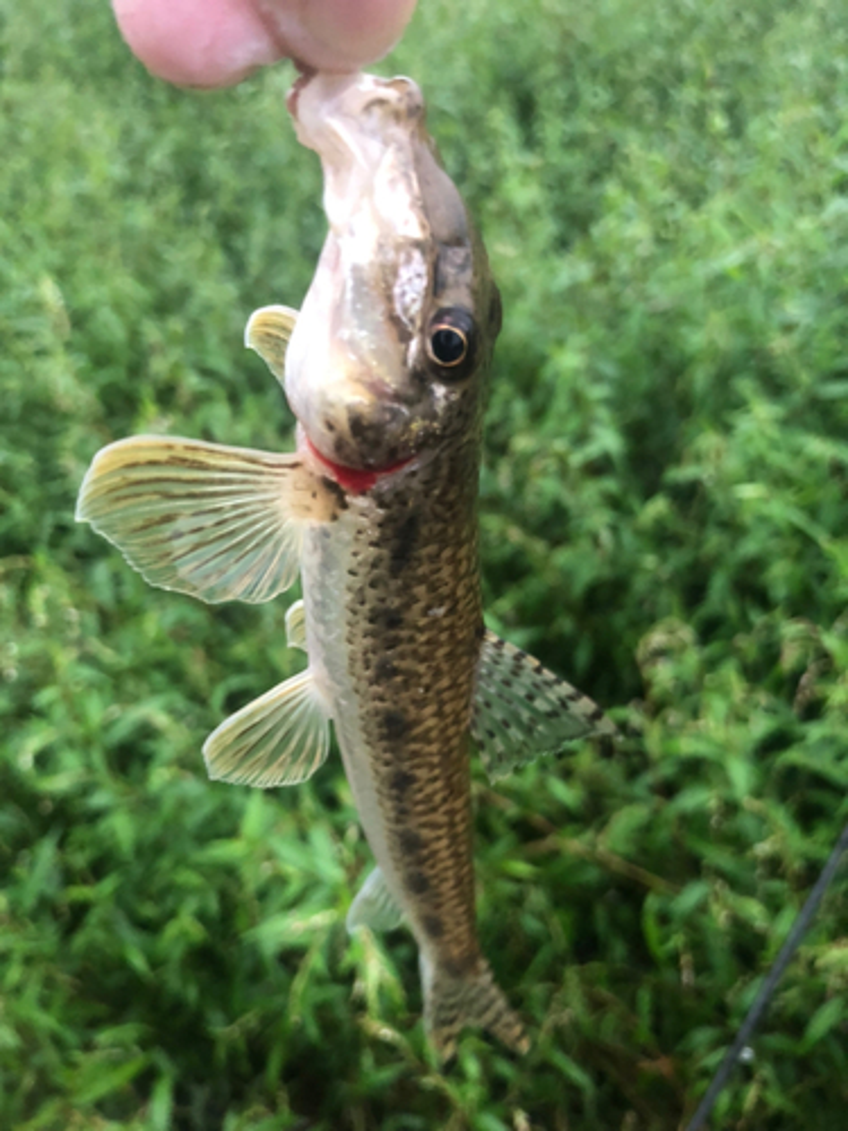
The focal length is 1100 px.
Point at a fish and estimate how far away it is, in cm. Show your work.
Position in the image: (369, 541)
Edges: (322, 80), (444, 1057)
Size in pixels = sqrt((444 - 322)**2 + (1057 - 80)**2) = 985 px
Physical size ~ 12.0 cm
Depth = focal length * physical size / size in pixels = 1100 * 12.0 / 985 = 13.4 cm
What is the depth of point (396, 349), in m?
0.124
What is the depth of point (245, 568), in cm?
13.9
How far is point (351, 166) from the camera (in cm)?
11.7
